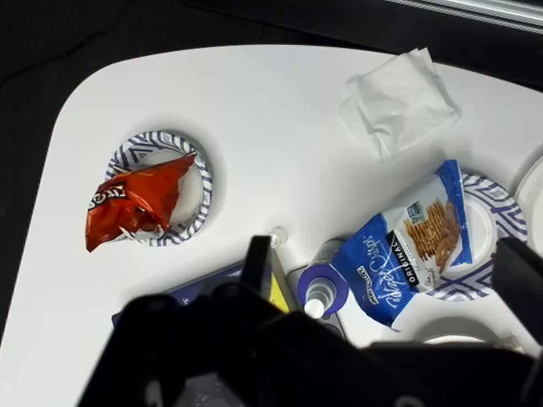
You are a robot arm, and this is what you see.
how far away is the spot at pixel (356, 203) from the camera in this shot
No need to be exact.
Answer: 52 cm.
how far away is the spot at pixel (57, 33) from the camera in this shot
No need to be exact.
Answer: 148 cm.
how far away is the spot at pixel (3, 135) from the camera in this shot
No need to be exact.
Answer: 160 cm.
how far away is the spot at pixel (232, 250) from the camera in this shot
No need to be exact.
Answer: 57 cm.
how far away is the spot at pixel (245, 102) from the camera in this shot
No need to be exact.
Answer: 54 cm.
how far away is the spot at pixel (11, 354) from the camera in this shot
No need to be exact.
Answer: 70 cm.
